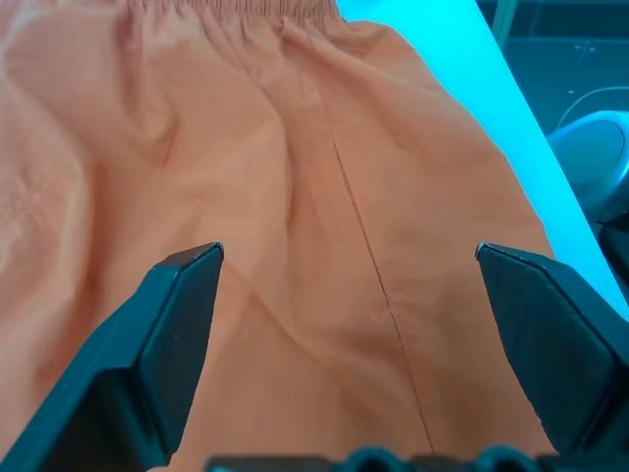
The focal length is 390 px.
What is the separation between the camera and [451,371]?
12.9 cm

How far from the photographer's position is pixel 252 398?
0.433ft

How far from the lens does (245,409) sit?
130 mm

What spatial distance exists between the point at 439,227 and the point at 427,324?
0.041 m

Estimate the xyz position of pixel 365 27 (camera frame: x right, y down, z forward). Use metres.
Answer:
(0.029, -0.119, 0.220)

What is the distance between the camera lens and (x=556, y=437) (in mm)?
72

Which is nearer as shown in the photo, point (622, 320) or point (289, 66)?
point (622, 320)

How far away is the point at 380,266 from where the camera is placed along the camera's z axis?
5.88 inches

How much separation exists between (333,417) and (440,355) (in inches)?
1.65

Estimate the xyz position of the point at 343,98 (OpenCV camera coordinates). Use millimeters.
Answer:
(14, -68, 191)

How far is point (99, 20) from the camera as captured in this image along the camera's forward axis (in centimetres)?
20.3

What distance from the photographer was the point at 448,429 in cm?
12.1

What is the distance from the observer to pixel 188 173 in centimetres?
17.4

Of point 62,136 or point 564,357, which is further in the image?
point 62,136

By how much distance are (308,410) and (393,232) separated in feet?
0.243

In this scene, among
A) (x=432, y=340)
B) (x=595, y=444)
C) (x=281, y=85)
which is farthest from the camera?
(x=281, y=85)

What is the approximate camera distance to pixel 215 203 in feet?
0.539

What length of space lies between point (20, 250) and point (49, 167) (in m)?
0.039

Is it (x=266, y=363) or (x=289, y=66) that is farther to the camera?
(x=289, y=66)

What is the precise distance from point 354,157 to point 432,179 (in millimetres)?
36

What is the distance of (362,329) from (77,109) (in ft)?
0.540

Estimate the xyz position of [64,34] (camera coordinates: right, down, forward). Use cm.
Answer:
(-12.8, -10.3, 19.6)

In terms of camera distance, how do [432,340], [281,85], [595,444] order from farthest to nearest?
[281,85] > [432,340] > [595,444]
